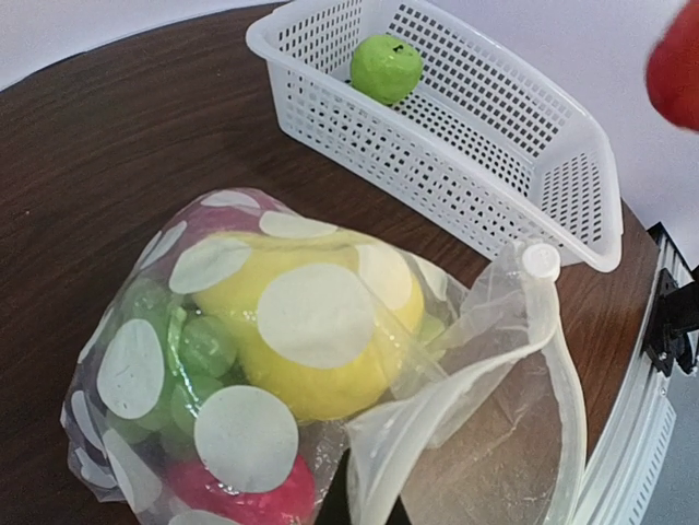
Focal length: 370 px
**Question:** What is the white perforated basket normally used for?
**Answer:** Holding or storing items

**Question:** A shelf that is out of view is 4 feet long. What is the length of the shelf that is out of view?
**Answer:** 4 feet

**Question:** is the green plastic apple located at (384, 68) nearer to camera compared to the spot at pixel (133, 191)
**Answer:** no

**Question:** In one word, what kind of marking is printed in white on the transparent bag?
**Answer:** Dots

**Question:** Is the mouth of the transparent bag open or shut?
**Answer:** It is open

